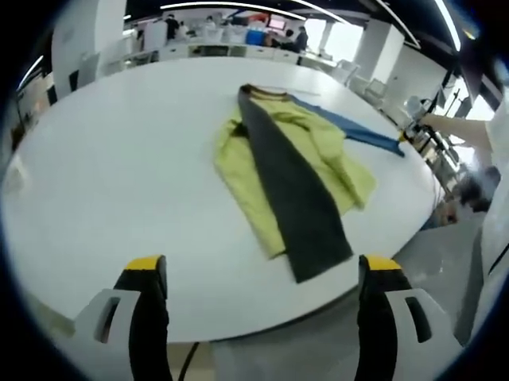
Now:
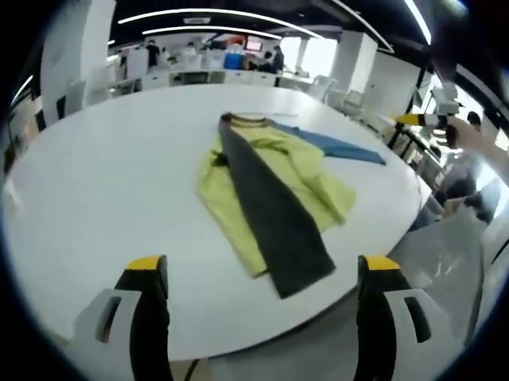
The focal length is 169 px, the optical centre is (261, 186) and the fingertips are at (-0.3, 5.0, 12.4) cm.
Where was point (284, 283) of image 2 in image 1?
[301, 266]
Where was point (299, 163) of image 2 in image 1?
[320, 142]
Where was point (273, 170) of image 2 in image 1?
[295, 145]
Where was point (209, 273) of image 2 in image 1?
[222, 251]
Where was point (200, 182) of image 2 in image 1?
[216, 152]
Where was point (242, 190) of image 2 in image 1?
[261, 163]
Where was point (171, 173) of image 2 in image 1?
[186, 141]
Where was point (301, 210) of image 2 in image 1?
[321, 189]
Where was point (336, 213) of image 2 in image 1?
[356, 197]
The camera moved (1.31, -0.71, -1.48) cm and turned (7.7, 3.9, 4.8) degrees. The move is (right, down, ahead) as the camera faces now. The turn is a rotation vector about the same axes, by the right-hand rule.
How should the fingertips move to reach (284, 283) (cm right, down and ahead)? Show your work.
Match in image 1: (301, 266)
Lens distortion: too large to triangulate
Depth ≈ 17.2 cm
Right of the camera ≈ 2.7 cm
Down from the camera ≈ 11.4 cm
Offset = (right, down, depth) − fingertips = (2.7, 11.4, 17.2) − (-0.3, 5.0, 12.4) = (3.0, 6.4, 4.8) cm
Between the fingers? no
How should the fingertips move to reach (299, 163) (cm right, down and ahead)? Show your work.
Match in image 1: (320, 142)
Lens distortion: small
Without the rotation = (320, 142) rotated by (-7.7, -3.9, -4.8) degrees = (303, 162)
Disparity in x = 303 − 299 = 4 px, too small to triangulate
Depth ≈ 35.3 cm
Right of the camera ≈ 8.1 cm
Down from the camera ≈ -4.7 cm
Offset = (right, down, depth) − fingertips = (8.1, -4.7, 35.3) − (-0.3, 5.0, 12.4) = (8.4, -9.7, 22.9) cm
Between the fingers? no
